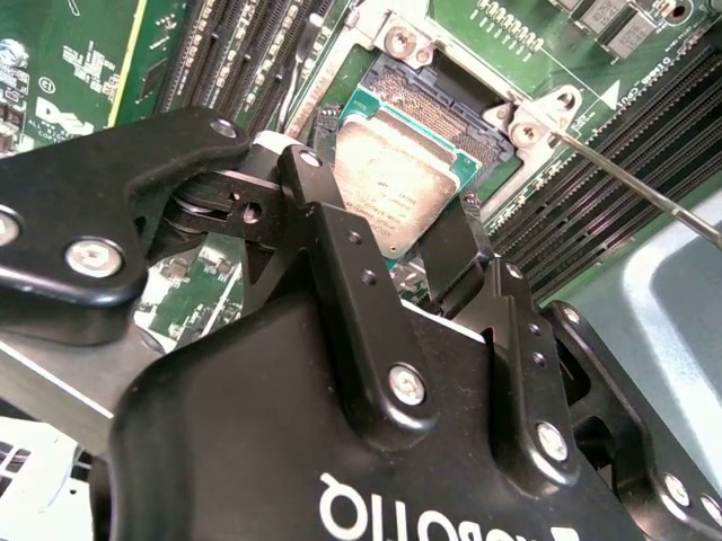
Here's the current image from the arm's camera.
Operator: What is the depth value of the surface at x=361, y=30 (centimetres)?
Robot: 12.2 cm
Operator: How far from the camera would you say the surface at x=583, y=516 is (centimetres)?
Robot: 7.5 cm
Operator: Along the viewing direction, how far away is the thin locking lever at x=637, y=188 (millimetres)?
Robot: 101 mm
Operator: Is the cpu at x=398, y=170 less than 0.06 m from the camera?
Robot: no
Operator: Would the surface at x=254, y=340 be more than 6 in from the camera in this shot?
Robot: no
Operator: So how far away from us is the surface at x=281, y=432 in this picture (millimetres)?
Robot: 61 mm
